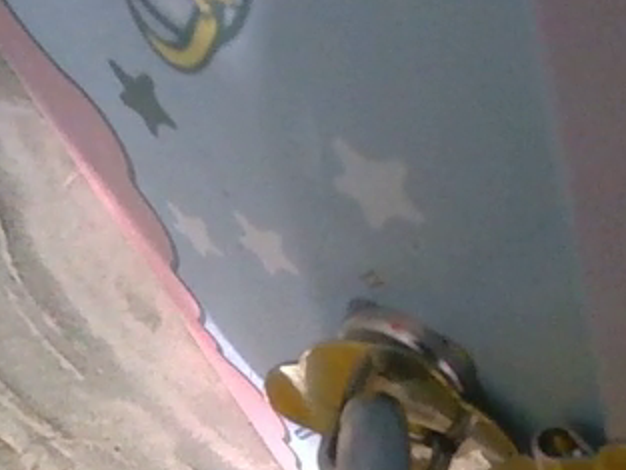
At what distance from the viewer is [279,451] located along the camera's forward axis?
112mm

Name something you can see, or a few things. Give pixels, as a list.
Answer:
- tin (433, 69)

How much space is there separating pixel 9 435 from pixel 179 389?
0.02m

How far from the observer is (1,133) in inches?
3.03

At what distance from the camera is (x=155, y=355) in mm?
96

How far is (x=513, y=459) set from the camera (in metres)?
0.06

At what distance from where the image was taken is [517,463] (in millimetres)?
63

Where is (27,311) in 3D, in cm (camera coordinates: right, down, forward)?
(-3.0, 0.8, 8.3)

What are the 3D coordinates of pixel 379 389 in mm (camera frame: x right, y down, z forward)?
(6, 14, 68)

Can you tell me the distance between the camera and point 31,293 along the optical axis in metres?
0.08

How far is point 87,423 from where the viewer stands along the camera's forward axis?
3.60 inches

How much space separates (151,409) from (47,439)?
14mm

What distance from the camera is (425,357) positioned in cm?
6.3
